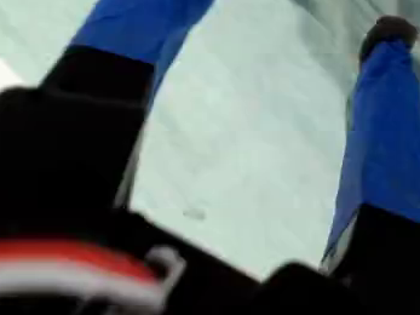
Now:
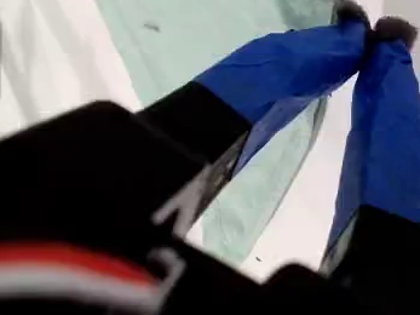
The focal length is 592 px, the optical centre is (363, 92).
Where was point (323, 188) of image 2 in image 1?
out of view
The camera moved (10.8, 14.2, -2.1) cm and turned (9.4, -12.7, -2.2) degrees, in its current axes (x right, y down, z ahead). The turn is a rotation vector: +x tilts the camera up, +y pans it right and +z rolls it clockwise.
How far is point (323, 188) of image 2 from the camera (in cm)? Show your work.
Same point in image 1: out of view, so can't triangulate
Depth ≈ 24.5 cm
